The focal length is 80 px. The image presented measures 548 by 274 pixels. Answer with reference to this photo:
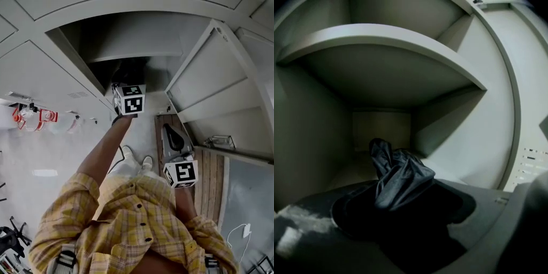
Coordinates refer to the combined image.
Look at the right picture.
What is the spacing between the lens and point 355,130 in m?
0.314

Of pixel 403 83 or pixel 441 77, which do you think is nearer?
pixel 441 77

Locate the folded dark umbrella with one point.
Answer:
(401,174)

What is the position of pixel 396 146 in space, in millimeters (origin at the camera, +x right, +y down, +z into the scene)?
(-74, 51, 402)

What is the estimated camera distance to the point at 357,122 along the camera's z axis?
1.031 feet

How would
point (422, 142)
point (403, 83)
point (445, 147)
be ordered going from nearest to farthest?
point (403, 83) → point (445, 147) → point (422, 142)

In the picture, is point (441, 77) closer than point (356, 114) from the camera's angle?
Yes

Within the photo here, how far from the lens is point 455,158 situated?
0.190m

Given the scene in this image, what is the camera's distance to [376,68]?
94mm

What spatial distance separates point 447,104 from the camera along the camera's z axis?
0.676ft

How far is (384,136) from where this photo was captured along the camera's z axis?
373 mm

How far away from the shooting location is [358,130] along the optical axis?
321 millimetres

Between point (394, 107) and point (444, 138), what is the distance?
0.265m

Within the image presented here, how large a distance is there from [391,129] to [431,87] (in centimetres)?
26.8

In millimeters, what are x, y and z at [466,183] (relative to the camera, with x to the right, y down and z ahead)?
(130, 105, 153)

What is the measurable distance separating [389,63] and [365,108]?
11.36 inches

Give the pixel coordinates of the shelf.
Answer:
(386, 40)

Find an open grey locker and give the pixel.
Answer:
[295,138]

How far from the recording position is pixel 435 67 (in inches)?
3.78

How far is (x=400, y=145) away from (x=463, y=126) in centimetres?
30.8
